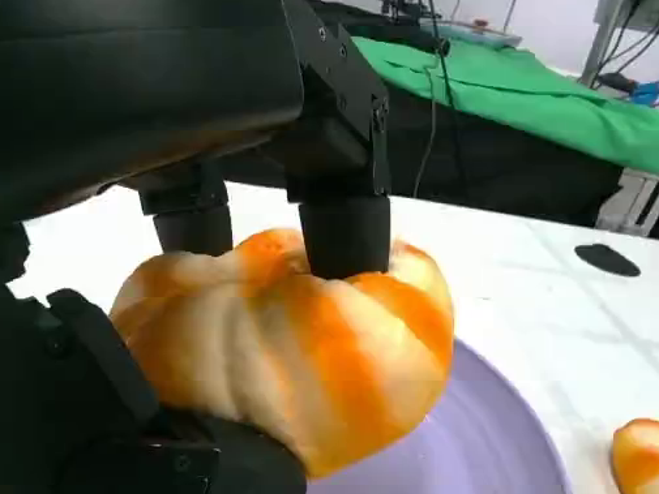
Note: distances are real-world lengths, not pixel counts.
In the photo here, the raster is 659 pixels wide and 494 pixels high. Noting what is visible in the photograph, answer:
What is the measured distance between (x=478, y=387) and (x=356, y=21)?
0.88 metres

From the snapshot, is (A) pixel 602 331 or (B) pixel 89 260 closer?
(B) pixel 89 260

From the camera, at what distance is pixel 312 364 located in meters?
0.11

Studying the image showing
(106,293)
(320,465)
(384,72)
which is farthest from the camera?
(384,72)

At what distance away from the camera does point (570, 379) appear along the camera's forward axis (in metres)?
0.30

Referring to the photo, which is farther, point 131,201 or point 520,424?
point 131,201

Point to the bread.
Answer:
(292, 342)

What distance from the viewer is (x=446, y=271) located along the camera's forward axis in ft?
1.31

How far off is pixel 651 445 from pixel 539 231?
1.090ft

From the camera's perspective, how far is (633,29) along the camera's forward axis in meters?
1.14

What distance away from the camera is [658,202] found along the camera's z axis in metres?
0.72

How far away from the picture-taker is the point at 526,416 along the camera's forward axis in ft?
0.73

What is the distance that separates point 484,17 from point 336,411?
195.5 centimetres

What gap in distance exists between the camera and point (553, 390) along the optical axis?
0.29 m

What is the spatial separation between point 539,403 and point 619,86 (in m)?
1.16

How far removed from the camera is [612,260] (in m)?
0.49

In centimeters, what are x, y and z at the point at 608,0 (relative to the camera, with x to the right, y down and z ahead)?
(62.5, -55.5, 117.1)

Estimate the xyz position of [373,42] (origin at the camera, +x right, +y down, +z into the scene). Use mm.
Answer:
(68, -319, 804)
